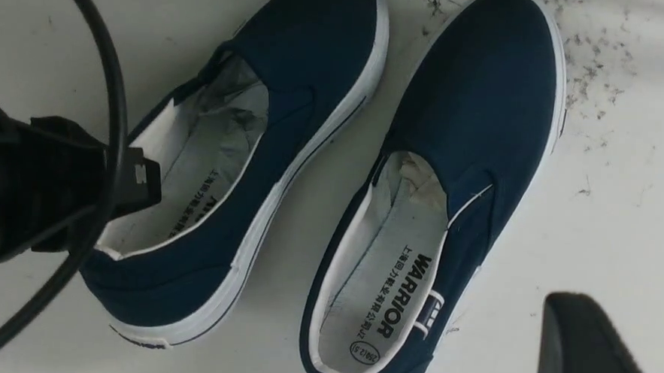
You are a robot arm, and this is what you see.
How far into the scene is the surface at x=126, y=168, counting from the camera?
around 313 millimeters
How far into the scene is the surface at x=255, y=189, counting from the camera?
around 356 millimeters
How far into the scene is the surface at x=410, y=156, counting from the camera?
around 401 millimeters
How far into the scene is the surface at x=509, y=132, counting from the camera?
around 380 millimeters
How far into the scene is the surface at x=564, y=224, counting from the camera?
around 412 millimeters
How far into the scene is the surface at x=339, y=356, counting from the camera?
around 371 millimeters
